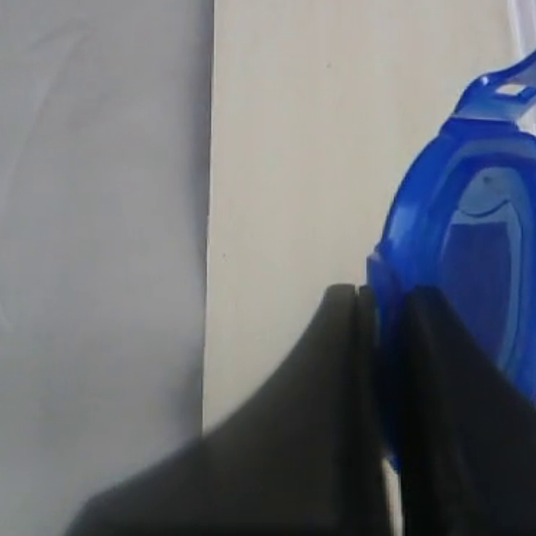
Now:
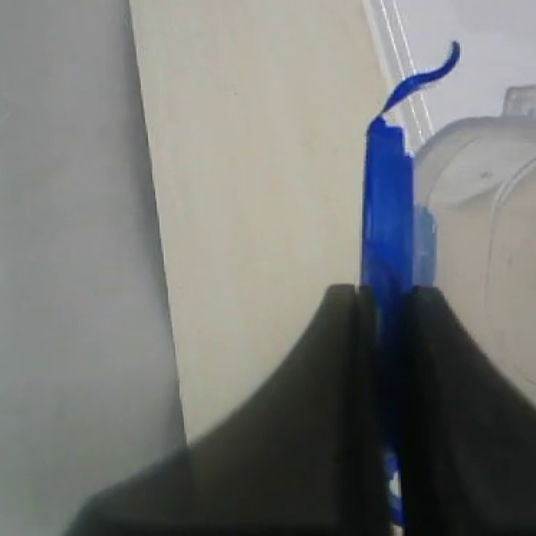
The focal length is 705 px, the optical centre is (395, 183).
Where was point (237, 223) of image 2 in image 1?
[309, 198]
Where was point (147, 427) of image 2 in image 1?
[167, 386]
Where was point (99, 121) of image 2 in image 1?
[168, 64]
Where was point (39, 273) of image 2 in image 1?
[88, 207]
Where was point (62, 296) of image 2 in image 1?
[106, 235]
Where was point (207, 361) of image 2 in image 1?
[245, 331]
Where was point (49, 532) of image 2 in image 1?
[56, 478]
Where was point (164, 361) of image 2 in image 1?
[193, 322]
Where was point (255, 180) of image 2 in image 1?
[339, 158]
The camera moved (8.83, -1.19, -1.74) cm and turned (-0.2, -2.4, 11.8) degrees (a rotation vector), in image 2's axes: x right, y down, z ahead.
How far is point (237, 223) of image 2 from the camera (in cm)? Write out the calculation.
Same point in image 1: (309, 198)
Lens distortion: small
Corrected for the turn = (309, 198) rotated by (0.2, 2.4, -11.8) degrees = (343, 210)
Disparity in x = 343 - 237 = 106 px
Pixels from centre = 343 - 395 = -52 px
Depth = (focal length * move right - pixels from centre * move ahead) / disparity = (705 * 8.83 - (-52) * (-1.74)) / 106 = (6225.15 - 90.48) / 106 = 6134.67 / 106 = 57.9 cm
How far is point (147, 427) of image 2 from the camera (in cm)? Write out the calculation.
Same point in image 1: (167, 386)
Lens distortion: small
Corrected for the turn = (167, 386) rotated by (0.2, 2.4, -11.8) degrees = (244, 420)
Disparity in x = 244 - 147 = 97 px
Pixels from centre = 244 - 395 = -151 px
Depth = (focal length * move right - pixels from centre * move ahead) / disparity = (705 * 8.83 - (-151) * (-1.74)) / 97 = (6225.15 - 262.74) / 97 = 5962.41 / 97 = 61.5 cm
